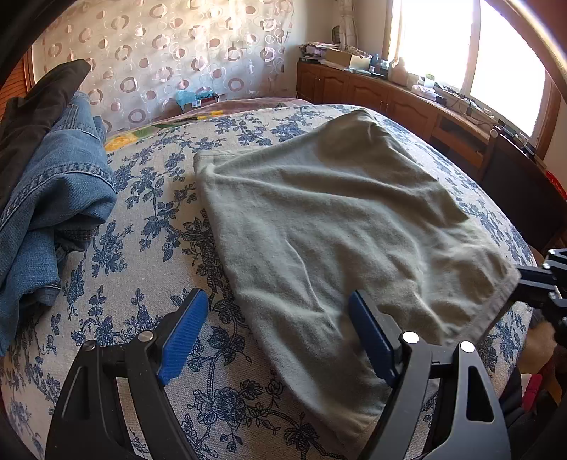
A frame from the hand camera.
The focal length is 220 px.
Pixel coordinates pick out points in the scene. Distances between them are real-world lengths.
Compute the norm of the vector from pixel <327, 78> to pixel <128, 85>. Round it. 168 cm.
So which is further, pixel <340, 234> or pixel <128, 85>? Pixel <128, 85>.
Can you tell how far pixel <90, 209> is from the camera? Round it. 10 cm.
